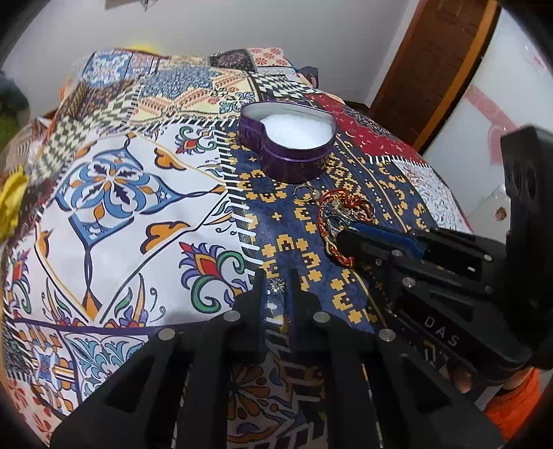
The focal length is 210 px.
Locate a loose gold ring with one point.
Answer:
(304, 191)

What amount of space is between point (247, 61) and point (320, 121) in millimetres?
546

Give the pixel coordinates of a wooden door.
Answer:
(432, 61)

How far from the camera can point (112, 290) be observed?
0.076 metres

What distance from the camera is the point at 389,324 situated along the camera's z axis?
0.110 m

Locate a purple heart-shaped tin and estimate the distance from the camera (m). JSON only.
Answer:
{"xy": [290, 141], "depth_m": 0.178}

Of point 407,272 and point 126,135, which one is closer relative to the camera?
point 407,272

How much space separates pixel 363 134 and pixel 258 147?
6.19 inches

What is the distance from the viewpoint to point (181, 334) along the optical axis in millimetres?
66

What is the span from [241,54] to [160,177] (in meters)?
0.664

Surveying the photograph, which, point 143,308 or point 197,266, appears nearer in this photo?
point 143,308

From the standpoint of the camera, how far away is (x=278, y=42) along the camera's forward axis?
1.067m

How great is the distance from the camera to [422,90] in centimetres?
121.3

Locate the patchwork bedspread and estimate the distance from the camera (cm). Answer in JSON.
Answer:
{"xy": [138, 207], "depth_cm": 12.0}

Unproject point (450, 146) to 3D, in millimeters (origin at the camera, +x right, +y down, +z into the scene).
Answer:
(913, -399, 790)

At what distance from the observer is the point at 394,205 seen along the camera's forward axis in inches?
7.12

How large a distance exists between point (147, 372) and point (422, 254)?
0.513ft

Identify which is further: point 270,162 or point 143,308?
point 270,162

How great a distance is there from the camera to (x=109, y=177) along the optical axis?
115 mm

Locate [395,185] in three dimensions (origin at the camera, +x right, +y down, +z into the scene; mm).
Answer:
(124, -39, 196)

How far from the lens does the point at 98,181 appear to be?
10.8 cm
